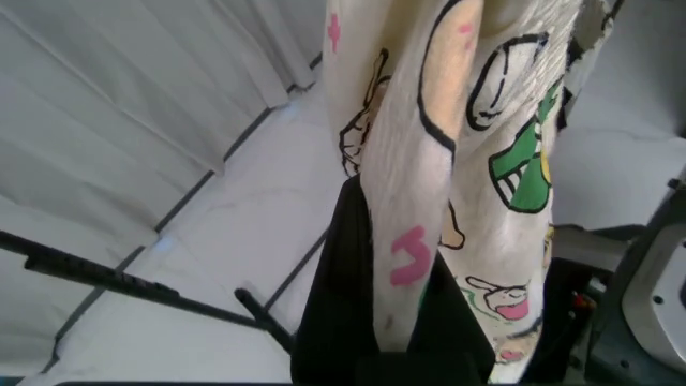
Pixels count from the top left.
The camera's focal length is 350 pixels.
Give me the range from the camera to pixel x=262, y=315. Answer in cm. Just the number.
112.5
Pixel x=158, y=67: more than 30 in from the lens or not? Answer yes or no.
Yes.
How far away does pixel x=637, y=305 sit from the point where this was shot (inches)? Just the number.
12.2
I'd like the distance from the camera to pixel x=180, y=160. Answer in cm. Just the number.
139.2
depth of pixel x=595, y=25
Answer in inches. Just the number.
28.3
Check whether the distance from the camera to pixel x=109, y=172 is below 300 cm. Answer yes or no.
Yes.
